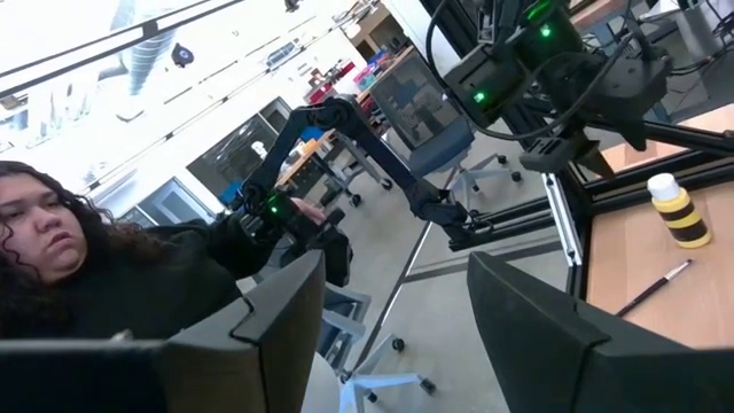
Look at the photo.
Operator: Camera-to-surface at (55,119) range, in meters? Reply in plain English.
Robot: 3.28 metres.
Operator: What's the as-the-crow-flies distance from the surface at (340,179) to the surface at (306,177), in meters? Reply in plain English.
Robot: Somewhere around 0.41 metres.
Operator: Estimate the camera's range to the surface at (189,67). Give it in meters. Reply in plain English.
Robot: Roughly 4.63 metres.
Operator: Farther one, the surface at (375,324) or the surface at (340,179)? Reply in plain English.
Robot: The surface at (340,179) is the more distant one.
